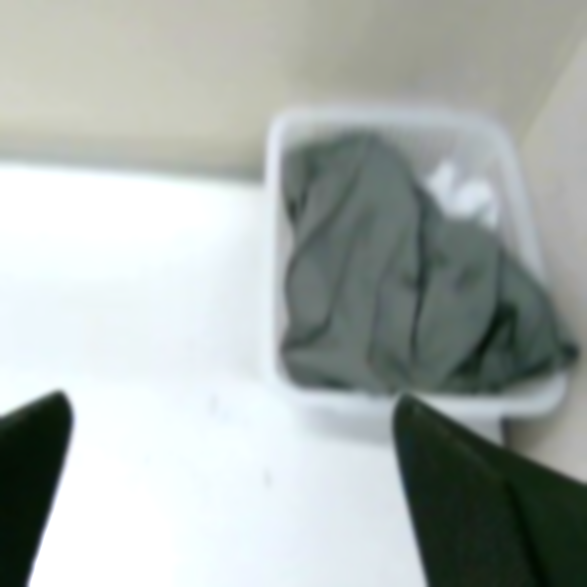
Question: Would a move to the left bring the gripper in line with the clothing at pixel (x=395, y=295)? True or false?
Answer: False

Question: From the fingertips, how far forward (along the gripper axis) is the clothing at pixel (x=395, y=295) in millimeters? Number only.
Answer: 297

